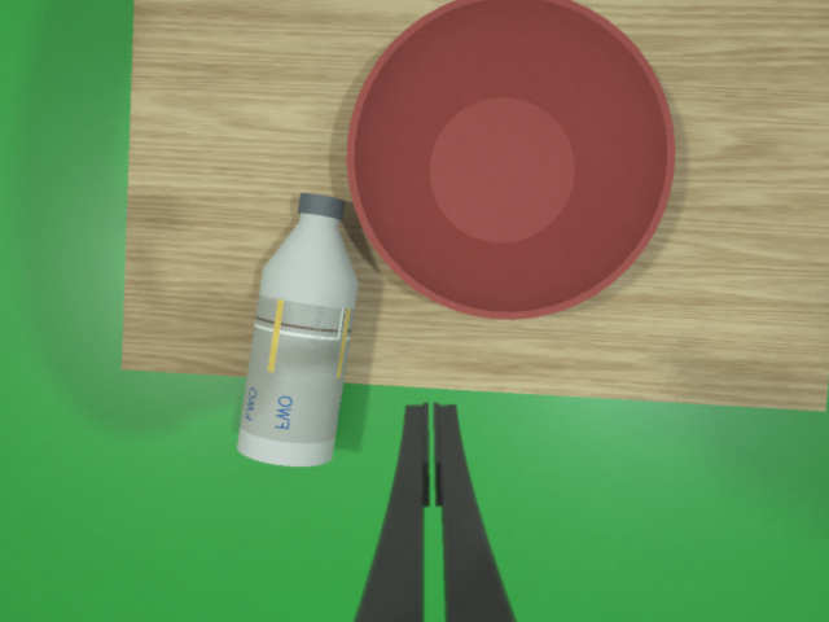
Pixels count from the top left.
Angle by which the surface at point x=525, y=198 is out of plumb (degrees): 90°
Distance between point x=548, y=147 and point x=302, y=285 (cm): 20 centimeters
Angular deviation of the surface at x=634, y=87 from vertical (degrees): 35°
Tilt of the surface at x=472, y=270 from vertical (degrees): 43°
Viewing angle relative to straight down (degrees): 3°
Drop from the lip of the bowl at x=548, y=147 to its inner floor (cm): 5 centimeters
